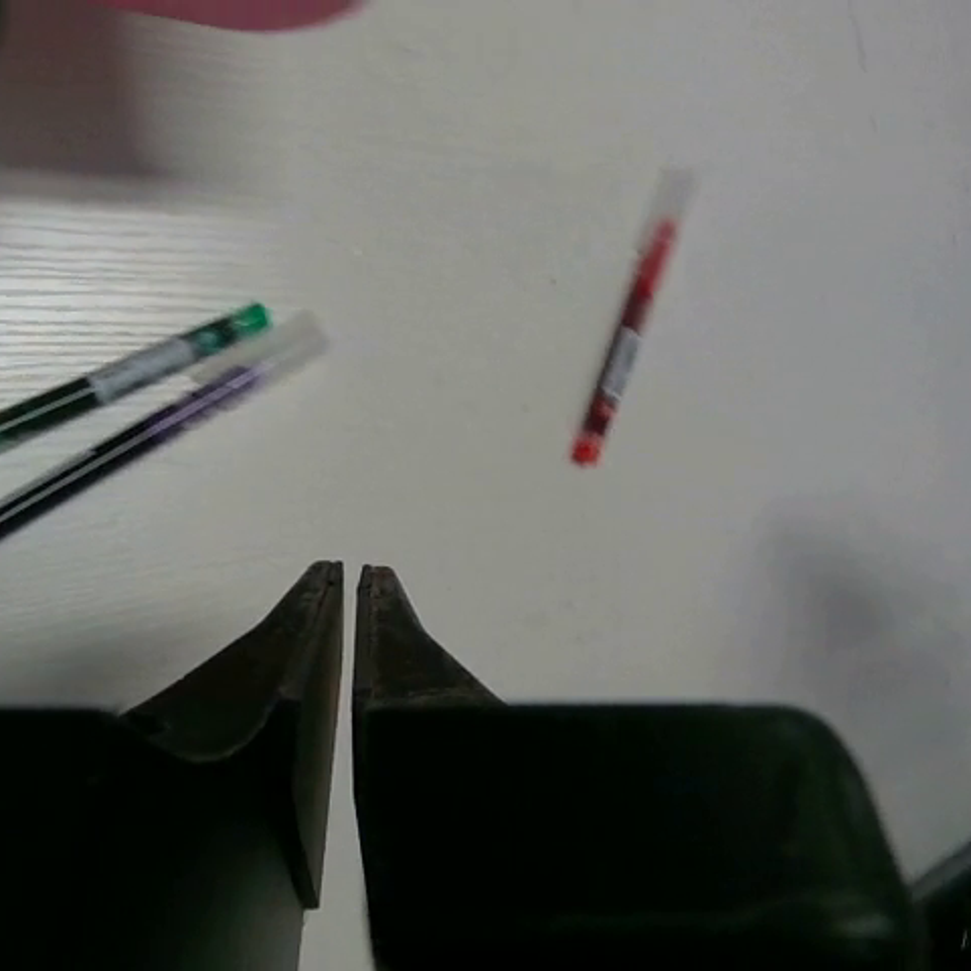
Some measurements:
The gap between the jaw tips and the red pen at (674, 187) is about 28.9 centimetres.
